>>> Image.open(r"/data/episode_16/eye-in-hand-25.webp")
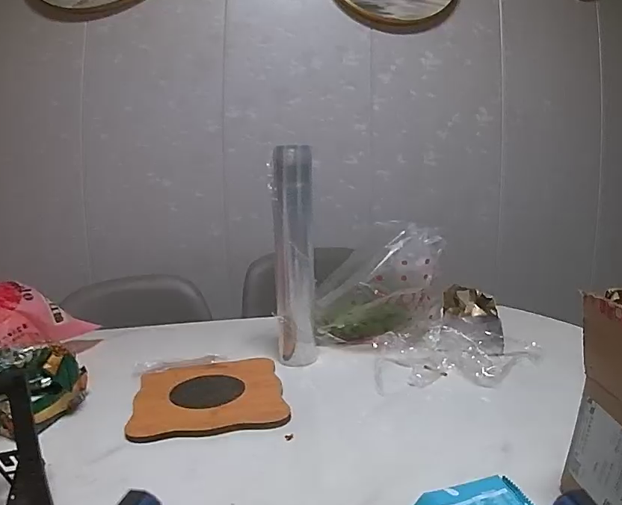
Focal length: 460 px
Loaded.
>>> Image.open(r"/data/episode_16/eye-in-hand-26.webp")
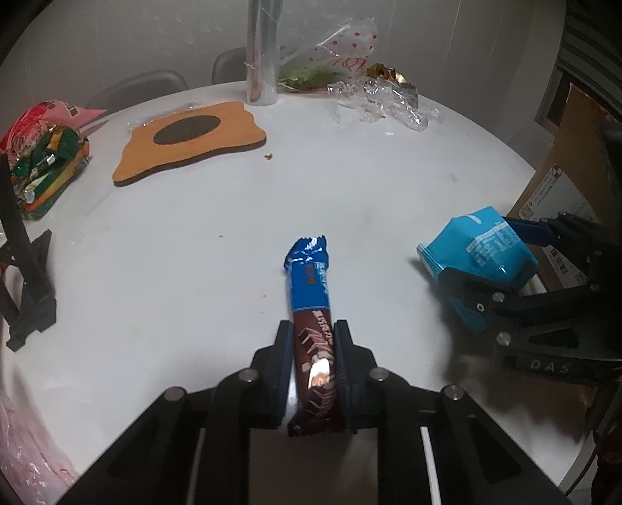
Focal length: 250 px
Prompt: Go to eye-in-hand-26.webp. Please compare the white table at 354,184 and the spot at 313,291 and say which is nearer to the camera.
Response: spot at 313,291

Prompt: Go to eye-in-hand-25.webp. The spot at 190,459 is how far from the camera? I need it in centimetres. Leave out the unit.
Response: 39.7

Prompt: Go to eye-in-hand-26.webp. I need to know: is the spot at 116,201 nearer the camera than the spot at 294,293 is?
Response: nope

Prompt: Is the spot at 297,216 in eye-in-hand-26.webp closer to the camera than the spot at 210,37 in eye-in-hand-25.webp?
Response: yep

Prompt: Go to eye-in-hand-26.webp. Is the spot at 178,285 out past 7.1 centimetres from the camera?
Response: yep

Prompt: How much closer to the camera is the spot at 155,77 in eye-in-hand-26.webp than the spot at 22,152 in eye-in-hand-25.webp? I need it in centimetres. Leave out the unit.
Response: 59.9

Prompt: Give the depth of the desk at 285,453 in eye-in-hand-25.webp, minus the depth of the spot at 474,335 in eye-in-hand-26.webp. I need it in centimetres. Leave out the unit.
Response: 26.9

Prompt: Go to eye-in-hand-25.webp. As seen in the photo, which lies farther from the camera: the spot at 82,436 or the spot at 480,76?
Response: spot at 480,76

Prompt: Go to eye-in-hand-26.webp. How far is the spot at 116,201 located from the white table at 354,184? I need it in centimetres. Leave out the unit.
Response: 23.6

